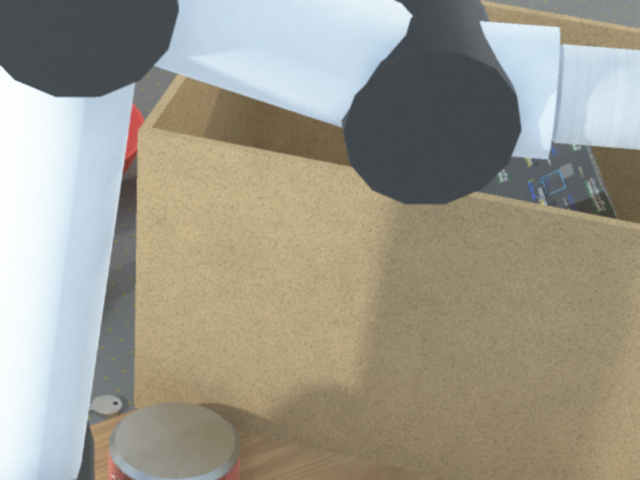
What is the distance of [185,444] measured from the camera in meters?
1.25

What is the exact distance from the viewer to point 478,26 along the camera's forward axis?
1001 mm

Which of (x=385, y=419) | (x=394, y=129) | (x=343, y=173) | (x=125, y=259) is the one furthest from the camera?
(x=125, y=259)

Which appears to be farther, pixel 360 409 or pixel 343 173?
pixel 360 409

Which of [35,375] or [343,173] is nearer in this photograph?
[35,375]

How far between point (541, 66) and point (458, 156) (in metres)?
0.06

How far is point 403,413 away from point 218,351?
129 millimetres

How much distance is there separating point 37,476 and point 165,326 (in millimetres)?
269

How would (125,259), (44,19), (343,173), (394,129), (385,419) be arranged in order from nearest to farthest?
(44,19) < (394,129) < (343,173) < (385,419) < (125,259)

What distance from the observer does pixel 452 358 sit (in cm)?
124.1

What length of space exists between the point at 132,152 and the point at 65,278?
55.1 centimetres

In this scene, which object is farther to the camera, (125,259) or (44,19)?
(125,259)

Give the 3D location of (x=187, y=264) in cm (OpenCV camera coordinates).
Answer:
(-8.5, 1.6, 125.7)

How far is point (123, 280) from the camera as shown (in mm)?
1458

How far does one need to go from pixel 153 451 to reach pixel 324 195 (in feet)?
0.66

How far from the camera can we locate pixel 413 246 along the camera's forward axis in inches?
47.36

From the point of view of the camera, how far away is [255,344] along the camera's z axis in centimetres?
127.7

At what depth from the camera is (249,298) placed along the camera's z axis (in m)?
1.26

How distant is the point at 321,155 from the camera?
1489 millimetres

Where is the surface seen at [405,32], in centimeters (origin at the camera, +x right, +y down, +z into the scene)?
(4.3, -10.4, 97.7)

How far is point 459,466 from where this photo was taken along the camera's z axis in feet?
4.22

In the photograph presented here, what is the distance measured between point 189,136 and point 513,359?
24.7cm

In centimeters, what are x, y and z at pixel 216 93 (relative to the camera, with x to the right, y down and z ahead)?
(-7.2, -10.2, 135.6)
